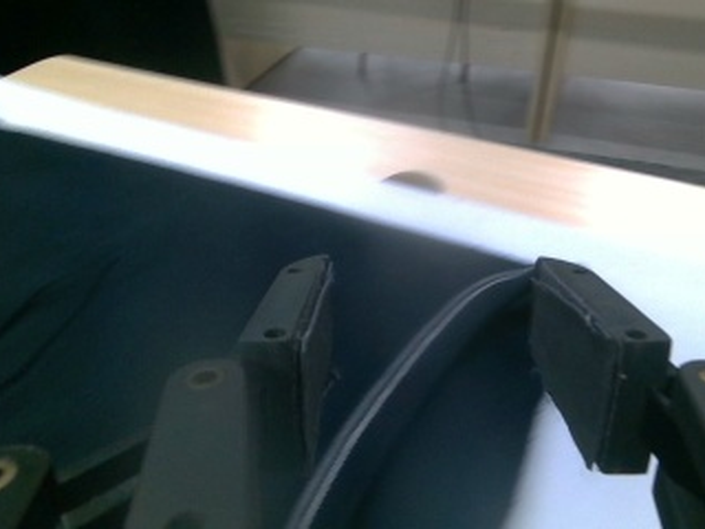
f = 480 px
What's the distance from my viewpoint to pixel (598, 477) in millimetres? About 184 millimeters.
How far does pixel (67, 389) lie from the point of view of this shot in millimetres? About 250 millimeters.
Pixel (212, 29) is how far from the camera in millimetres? About 1294 millimeters.
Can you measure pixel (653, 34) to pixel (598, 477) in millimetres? About 1314 millimeters.
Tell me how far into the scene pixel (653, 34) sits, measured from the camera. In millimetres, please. About 1121 millimeters.
